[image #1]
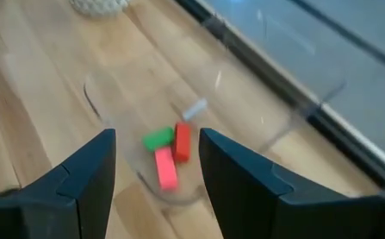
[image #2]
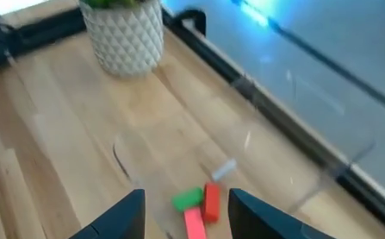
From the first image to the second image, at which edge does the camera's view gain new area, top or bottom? top
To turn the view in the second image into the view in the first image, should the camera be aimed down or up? down
